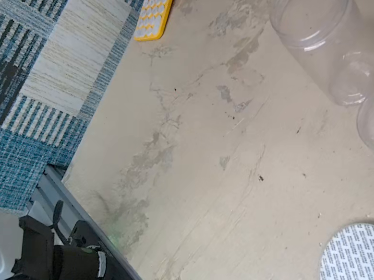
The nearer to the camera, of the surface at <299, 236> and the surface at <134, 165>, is the surface at <299, 236>.
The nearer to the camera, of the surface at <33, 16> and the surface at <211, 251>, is the surface at <211, 251>.
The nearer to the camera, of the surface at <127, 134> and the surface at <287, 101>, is the surface at <287, 101>.
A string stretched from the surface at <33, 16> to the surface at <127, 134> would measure 29 centimetres.
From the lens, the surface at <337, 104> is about 31 centimetres away.
